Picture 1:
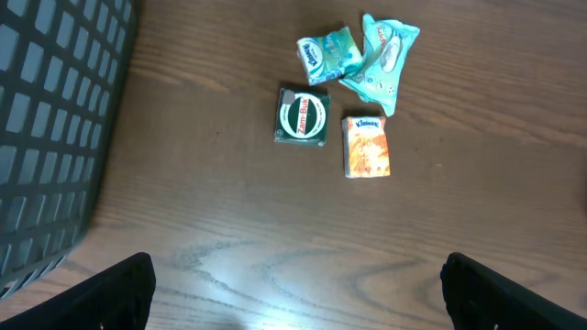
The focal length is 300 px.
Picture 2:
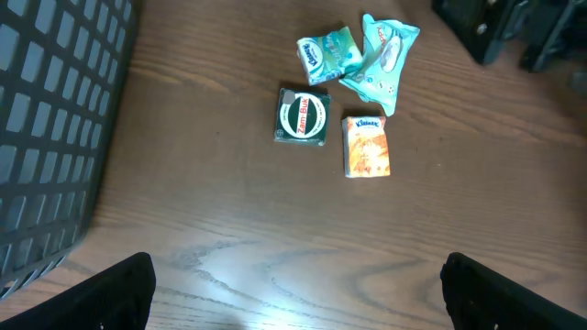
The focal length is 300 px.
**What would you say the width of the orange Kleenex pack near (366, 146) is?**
about 53 mm

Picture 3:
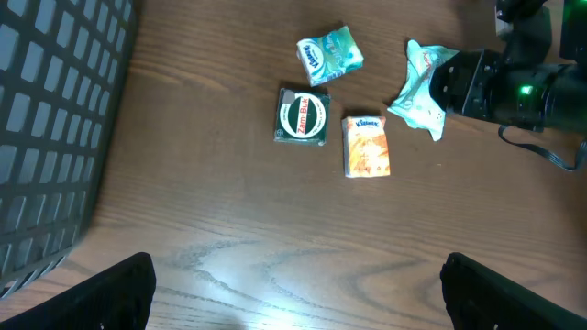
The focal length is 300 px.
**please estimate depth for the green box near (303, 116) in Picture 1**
about 361 mm

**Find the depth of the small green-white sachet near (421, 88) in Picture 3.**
about 382 mm

